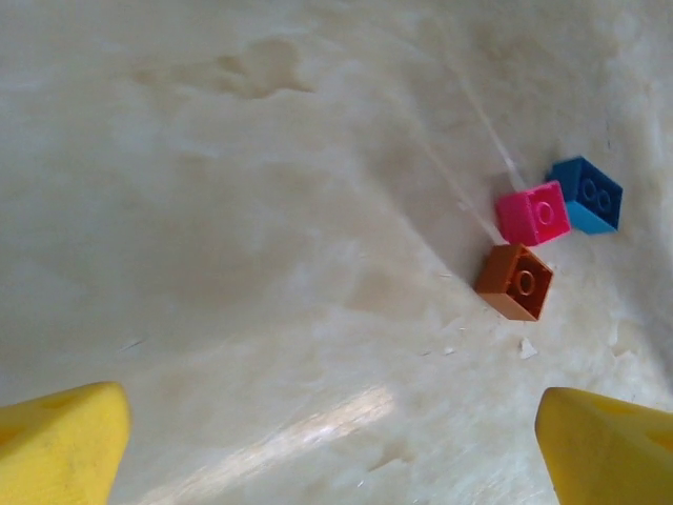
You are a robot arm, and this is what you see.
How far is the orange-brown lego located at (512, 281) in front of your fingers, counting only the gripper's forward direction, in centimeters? approx. 12.4 cm
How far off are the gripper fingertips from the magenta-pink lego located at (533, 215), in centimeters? approx. 18.9 cm
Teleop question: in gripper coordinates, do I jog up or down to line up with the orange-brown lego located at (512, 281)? down
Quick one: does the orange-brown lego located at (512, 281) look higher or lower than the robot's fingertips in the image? higher
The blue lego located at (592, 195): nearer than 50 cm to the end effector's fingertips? yes
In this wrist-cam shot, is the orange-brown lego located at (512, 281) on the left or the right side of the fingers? right
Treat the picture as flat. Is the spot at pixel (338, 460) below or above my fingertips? below
